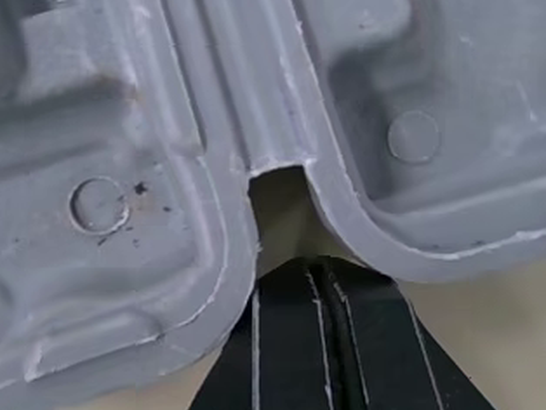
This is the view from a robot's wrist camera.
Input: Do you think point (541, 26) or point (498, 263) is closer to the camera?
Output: Between point (541, 26) and point (498, 263), the one closer to the camera is point (498, 263).
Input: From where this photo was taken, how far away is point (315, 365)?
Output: The depth of point (315, 365) is 2.7 inches.
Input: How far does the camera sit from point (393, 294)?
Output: Measured from the camera, point (393, 294) is 3.1 inches away.
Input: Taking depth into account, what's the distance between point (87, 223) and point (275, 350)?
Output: The distance from point (87, 223) to point (275, 350) is 1.6 inches.
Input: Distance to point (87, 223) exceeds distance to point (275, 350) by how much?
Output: With point (275, 350) set to zero depth, point (87, 223) sits at 1.0 inches.
